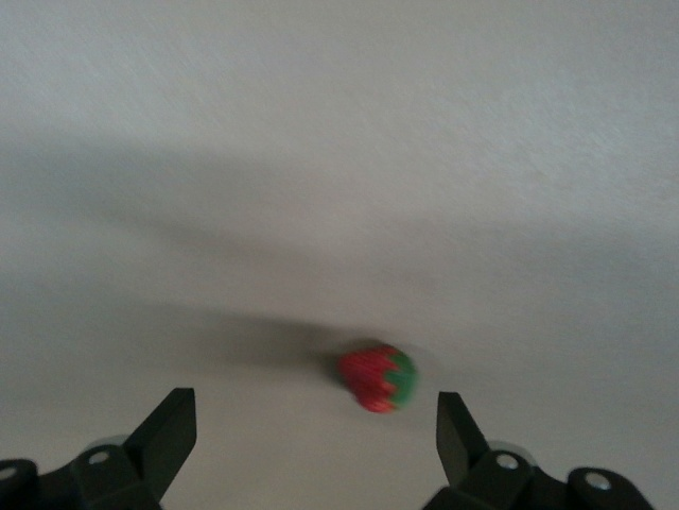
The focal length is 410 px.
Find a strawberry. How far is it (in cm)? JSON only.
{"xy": [380, 376], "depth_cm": 19.0}
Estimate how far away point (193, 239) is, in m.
0.20
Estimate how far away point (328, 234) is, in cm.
19.6
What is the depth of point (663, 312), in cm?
20.6
